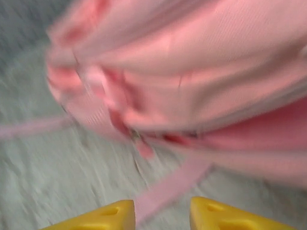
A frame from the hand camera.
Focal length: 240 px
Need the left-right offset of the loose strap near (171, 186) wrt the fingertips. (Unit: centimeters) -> right by 1.1 cm
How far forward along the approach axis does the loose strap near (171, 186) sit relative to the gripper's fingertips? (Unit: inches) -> ~4.6 in
